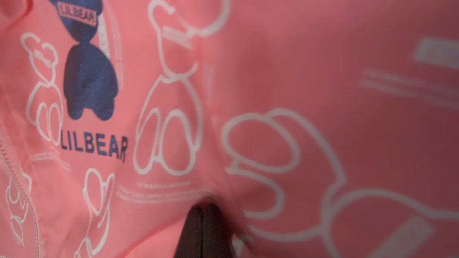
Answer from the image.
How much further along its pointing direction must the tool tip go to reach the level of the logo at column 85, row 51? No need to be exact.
4 cm.
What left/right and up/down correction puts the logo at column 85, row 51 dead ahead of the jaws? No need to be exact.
Left by 6 cm, then up by 6 cm.
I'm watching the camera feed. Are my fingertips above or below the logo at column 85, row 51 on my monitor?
Below.
